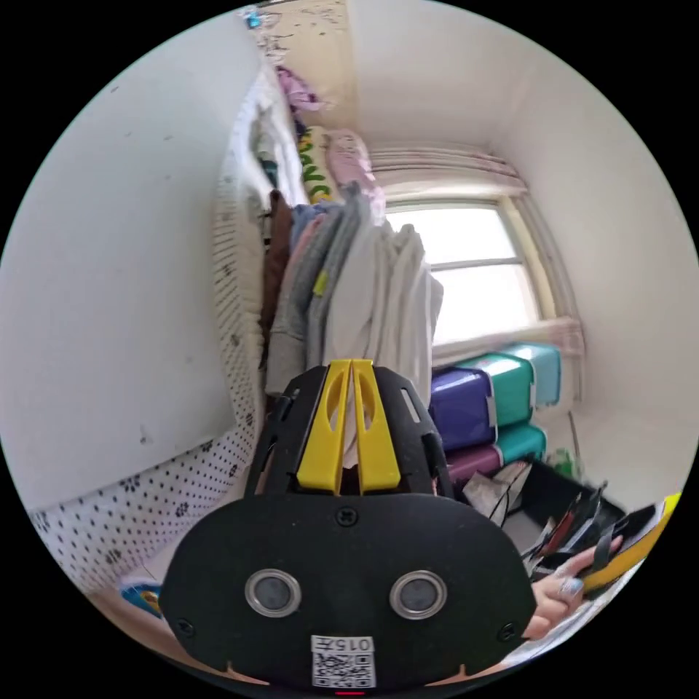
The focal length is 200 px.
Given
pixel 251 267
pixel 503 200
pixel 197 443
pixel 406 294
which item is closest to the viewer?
pixel 197 443

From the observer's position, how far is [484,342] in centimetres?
139.3

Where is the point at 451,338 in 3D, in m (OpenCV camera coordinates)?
(0.757, -0.131, 1.469)

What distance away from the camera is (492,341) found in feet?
4.56

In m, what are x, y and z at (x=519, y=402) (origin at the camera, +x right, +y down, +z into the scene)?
(0.979, 0.273, 0.953)

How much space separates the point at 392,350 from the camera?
284 millimetres

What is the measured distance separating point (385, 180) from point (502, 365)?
188.9 centimetres

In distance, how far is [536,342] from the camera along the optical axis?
1.35m

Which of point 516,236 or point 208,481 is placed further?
point 516,236

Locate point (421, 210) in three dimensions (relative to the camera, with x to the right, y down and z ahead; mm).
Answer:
(742, -1598, 1836)

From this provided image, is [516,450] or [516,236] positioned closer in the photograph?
[516,450]

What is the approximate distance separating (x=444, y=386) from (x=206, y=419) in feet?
3.54

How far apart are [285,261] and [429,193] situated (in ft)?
7.32

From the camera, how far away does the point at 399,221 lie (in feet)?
5.99

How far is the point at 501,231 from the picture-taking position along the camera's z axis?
1782 millimetres

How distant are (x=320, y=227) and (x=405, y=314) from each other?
184mm

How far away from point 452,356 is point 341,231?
136.8 cm

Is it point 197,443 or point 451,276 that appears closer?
point 197,443

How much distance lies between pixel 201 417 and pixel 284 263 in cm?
24.5

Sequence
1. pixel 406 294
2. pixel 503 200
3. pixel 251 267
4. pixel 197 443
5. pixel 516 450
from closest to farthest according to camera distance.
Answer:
pixel 197 443 → pixel 251 267 → pixel 406 294 → pixel 516 450 → pixel 503 200

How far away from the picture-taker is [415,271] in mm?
293

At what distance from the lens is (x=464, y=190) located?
158.0 cm

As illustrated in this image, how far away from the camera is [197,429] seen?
120 millimetres
